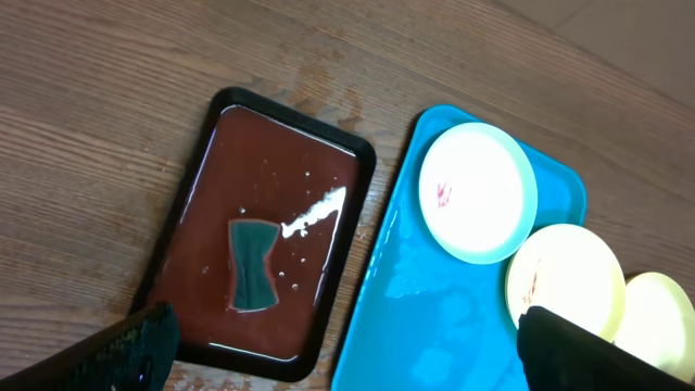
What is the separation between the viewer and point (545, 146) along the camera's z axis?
1.770ft

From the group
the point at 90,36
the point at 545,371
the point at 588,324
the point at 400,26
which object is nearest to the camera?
the point at 545,371

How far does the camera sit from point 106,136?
0.354m

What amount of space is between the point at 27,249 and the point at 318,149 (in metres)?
0.298

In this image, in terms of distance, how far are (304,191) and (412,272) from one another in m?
0.171

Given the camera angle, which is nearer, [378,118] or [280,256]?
[280,256]

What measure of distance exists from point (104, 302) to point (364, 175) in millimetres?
297

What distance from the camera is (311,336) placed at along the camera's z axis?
1.306 feet

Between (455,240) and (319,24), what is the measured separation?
326 mm

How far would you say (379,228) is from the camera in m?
0.440

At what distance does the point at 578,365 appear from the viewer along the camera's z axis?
7.2 cm

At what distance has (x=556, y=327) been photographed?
0.263ft

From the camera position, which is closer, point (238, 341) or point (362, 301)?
point (238, 341)

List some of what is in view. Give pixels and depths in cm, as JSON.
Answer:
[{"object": "dark red tray", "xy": [196, 206], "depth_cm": 37.1}]

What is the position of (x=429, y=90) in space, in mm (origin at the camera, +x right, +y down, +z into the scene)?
(108, -145, 481)

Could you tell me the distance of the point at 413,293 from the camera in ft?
1.465

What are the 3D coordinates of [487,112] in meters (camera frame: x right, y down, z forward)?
(0.198, -0.122, 0.509)

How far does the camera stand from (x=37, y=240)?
32.8 cm
